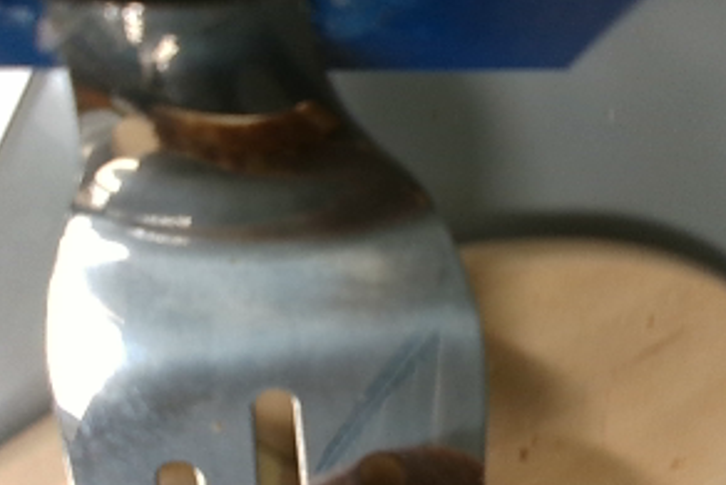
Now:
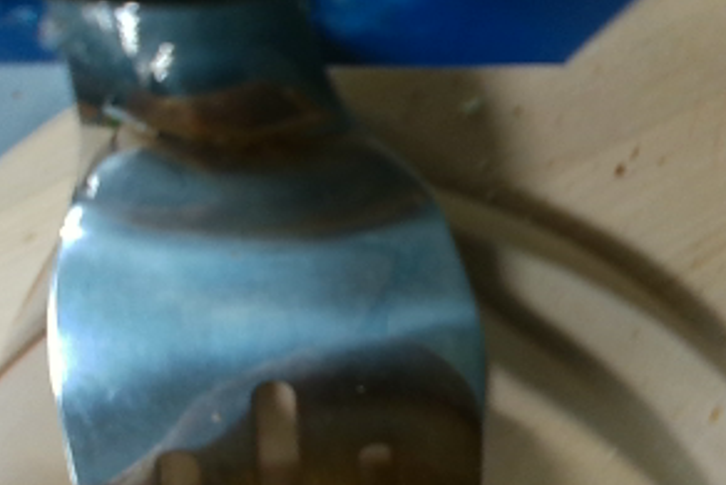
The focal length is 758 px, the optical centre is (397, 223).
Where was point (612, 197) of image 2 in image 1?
[518, 482]
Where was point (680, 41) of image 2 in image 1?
[564, 356]
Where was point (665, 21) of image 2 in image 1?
[550, 342]
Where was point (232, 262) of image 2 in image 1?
moved
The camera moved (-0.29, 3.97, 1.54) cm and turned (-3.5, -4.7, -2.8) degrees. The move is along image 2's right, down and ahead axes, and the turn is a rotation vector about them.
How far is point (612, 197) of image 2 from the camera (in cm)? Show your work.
In image 1: (518, 482)
Lens distortion: small
Without the rotation = (518, 482) rotated by (3.5, 4.7, 2.8) degrees = (568, 442)
Parallax in y = 442 - 197 = 245 px
Pixels from centre = 442 - 223 = 219 px
Depth = (focal length * move down - pixels from centre * move ahead) / parallax = (758 * 3.97 - 219 * 1.54) / 245 = (3009.26 - 337.26) / 245 = 2672 / 245 = 10.9 cm
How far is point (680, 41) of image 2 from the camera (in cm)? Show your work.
In image 1: (564, 356)
Lens distortion: small
Without the rotation = (564, 356) rotated by (3.5, 4.7, 2.8) degrees = (623, 321)
Parallax in y = 321 - 41 = 280 px
Pixels from centre = 321 - 223 = 98 px
Depth = (focal length * move down - pixels from centre * move ahead) / parallax = (758 * 3.97 - 98 * 1.54) / 280 = (3009.26 - 150.92) / 280 = 2858.34 / 280 = 10.2 cm
